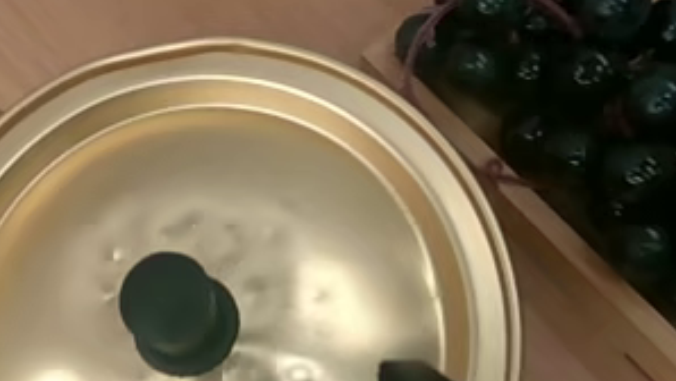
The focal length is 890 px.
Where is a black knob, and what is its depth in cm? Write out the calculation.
Pixel: (178, 311)
Endpoints: (139, 351), (213, 277)
Apparent size = √((213 - 139)² + (351 - 277)²) = 105 px
Actual size ≈ 2.5 cm
Distance = focal length · actual size / apparent size = 890 · 2.5 / 105 = 21.2 cm
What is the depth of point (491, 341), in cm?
21.9
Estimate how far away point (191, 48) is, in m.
0.261
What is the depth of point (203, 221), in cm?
24.2
